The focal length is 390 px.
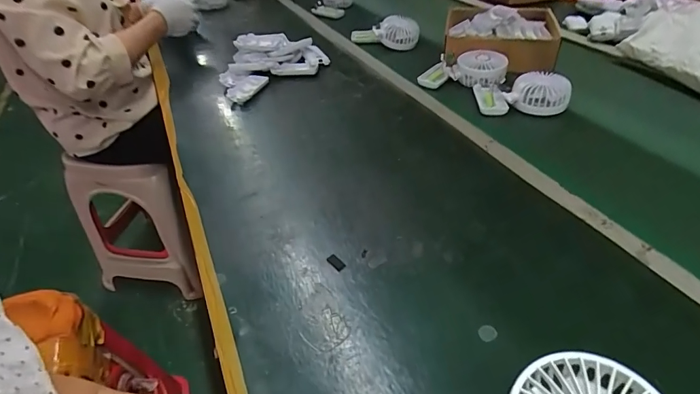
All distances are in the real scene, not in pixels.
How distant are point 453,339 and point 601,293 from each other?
16.0 centimetres

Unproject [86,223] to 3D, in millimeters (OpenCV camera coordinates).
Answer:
(-760, 75, 1126)

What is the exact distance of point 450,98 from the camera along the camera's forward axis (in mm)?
714

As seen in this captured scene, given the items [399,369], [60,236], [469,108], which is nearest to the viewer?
[399,369]

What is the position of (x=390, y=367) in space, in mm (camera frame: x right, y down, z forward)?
(35, 148, 340)

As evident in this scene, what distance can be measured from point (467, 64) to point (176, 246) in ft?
3.002

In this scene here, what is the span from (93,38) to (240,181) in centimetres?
46.6

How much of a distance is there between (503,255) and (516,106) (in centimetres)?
31.4

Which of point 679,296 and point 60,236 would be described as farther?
point 60,236

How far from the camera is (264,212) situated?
504mm

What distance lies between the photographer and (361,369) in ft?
1.117

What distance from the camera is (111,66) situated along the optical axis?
0.766 metres

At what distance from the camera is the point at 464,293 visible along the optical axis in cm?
39.1

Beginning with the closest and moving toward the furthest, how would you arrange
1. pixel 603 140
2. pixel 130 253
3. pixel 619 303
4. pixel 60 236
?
pixel 619 303
pixel 603 140
pixel 130 253
pixel 60 236

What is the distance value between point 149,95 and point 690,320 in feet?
3.310

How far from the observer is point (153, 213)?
1068 millimetres

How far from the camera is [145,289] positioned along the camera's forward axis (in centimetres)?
124.2

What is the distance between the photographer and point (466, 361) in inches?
13.37

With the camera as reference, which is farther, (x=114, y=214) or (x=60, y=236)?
(x=60, y=236)

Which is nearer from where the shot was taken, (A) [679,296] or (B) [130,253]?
(A) [679,296]

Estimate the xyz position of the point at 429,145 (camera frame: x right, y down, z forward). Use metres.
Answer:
(0.124, -0.081, 0.607)

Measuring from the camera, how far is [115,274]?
1.195 metres

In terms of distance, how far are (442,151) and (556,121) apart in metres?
0.195
